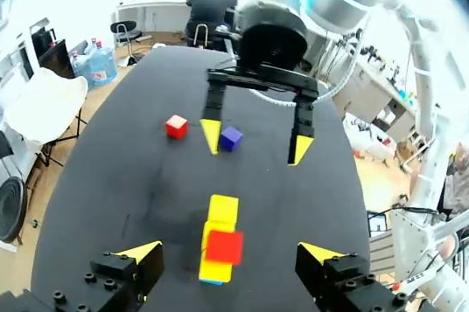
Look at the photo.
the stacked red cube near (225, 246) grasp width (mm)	33
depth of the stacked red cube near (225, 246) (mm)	157
